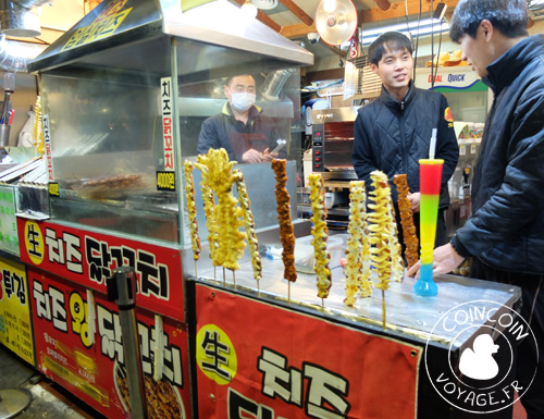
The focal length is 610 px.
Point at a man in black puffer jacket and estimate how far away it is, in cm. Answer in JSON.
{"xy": [403, 125], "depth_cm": 243.4}
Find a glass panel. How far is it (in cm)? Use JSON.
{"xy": [112, 140], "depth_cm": 254.0}
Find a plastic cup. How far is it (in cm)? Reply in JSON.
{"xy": [428, 222], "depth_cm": 156.5}
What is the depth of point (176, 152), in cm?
194.1
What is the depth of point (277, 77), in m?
2.371
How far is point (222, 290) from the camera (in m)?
1.808
